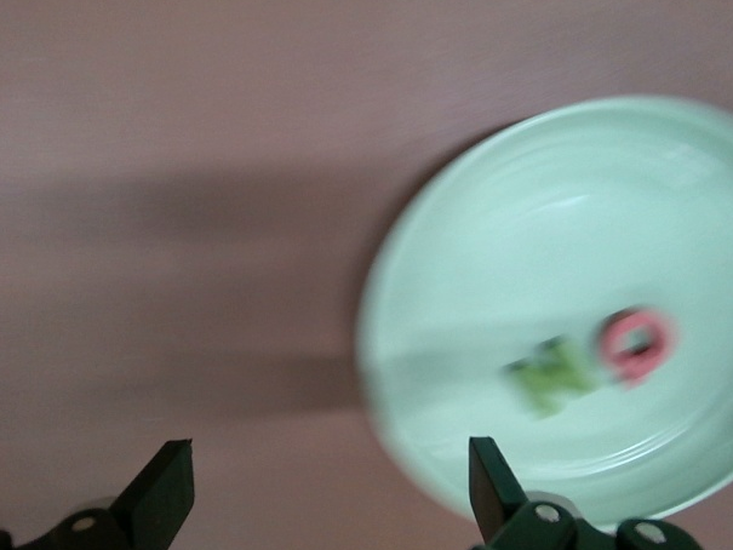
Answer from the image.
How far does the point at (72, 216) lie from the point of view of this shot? The depth of the point at (72, 216) is 21.0 cm.
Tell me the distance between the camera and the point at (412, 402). Seen from the camera, the point at (412, 402) lies at a depth of 22.4 cm.
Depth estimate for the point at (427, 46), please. The z-distance from the camera to the point at (427, 46) is 19.4 cm.
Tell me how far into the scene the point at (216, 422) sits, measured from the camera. Looking through the camera, the point at (216, 422) is about 23.6 cm away.
